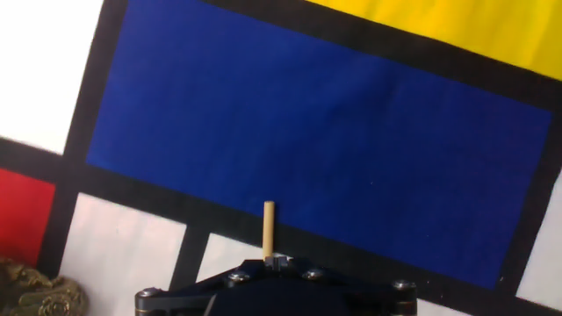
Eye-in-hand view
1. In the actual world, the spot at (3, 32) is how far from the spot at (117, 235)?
19.8 cm
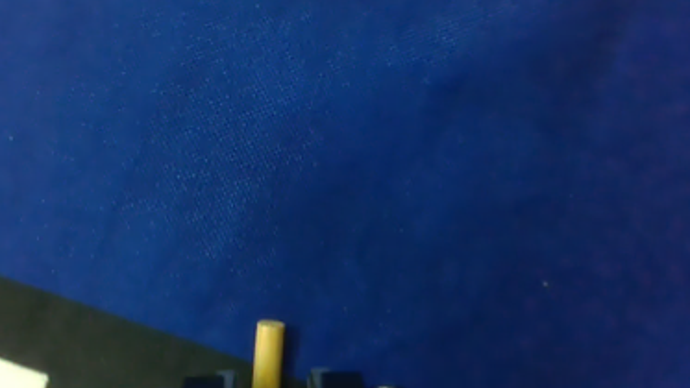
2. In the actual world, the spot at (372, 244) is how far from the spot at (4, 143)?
12.3 cm
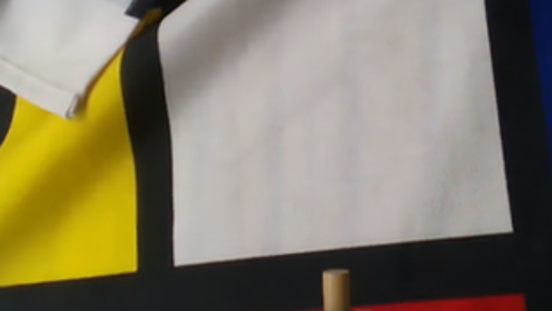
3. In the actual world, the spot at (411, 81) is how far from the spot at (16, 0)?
20.8 cm
